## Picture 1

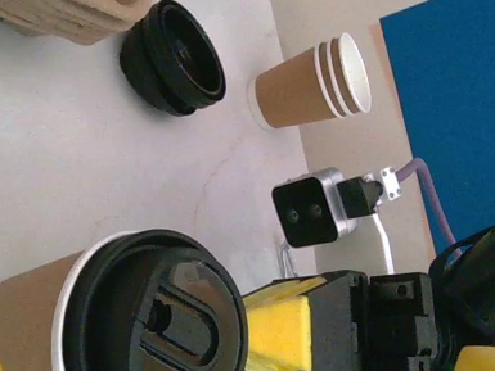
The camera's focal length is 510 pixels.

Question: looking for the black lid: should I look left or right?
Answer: left

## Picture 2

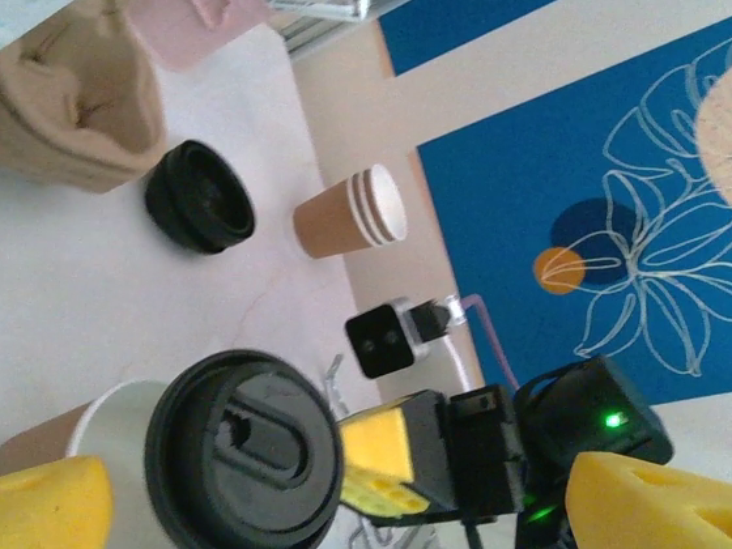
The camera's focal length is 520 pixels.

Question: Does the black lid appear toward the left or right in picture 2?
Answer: left

